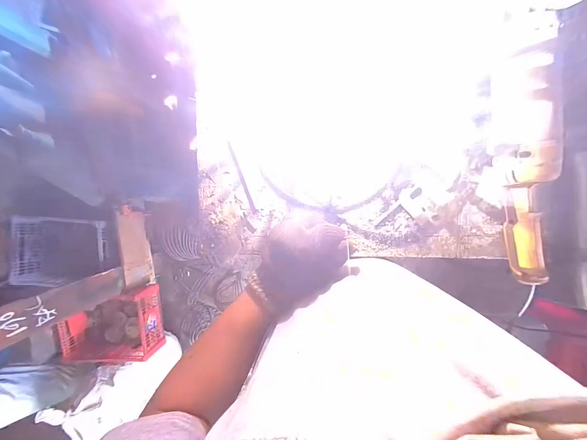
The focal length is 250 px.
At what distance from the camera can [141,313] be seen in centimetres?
111.7

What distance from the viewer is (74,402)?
3.322ft

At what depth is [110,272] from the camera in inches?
41.97

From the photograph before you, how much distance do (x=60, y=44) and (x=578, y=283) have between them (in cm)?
141.5

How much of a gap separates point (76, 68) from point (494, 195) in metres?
1.26

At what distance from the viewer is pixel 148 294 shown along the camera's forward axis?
116.8 cm

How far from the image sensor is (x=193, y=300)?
130.9 centimetres

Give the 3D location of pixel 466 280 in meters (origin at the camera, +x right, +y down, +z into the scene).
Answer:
(0.920, 0.324, 1.325)

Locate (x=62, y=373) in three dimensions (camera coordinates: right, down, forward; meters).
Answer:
(-1.198, 0.797, 1.293)

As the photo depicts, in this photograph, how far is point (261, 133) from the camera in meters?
0.37

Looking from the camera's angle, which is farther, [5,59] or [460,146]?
[5,59]

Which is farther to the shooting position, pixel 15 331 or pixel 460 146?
pixel 15 331

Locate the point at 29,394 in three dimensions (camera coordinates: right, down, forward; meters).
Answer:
(-1.280, 0.843, 1.205)

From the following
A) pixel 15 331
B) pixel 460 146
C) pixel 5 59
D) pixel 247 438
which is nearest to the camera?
pixel 247 438

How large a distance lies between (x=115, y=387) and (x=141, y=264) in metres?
0.53

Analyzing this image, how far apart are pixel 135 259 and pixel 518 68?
140.8 centimetres

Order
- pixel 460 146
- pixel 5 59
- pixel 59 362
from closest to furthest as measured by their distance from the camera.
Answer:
pixel 460 146
pixel 5 59
pixel 59 362

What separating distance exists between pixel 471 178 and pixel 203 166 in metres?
0.40

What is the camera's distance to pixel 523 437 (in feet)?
0.40

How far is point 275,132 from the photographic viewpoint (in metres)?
0.37

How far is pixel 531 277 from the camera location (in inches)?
12.47

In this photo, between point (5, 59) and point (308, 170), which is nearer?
point (308, 170)

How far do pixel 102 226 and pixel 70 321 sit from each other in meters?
0.47
